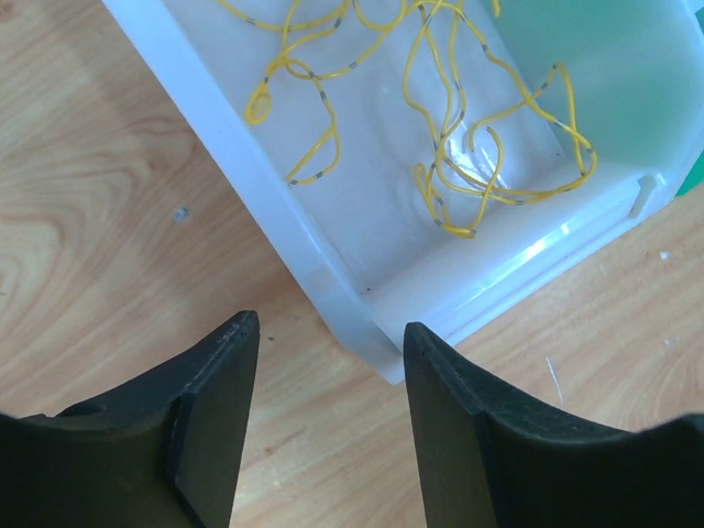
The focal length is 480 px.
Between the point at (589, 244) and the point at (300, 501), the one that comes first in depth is the point at (589, 244).
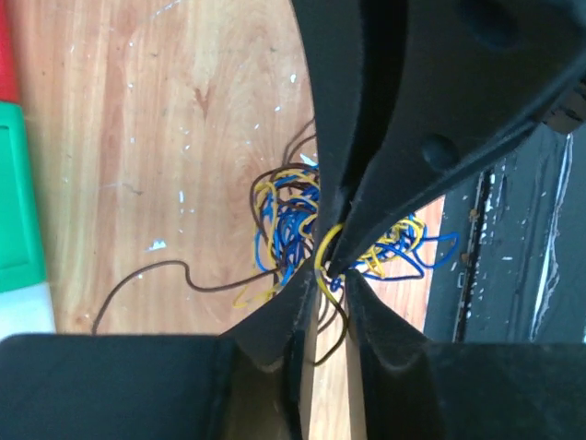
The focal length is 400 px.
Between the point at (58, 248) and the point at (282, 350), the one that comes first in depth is the point at (282, 350).
